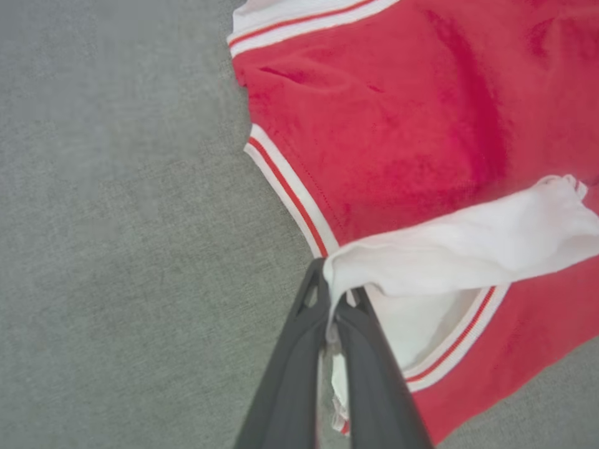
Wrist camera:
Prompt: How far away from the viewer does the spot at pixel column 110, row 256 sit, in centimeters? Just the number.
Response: 19.5

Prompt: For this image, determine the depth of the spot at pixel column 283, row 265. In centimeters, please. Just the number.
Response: 17.7

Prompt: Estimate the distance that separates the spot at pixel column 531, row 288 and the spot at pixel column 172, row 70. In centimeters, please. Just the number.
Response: 25.2

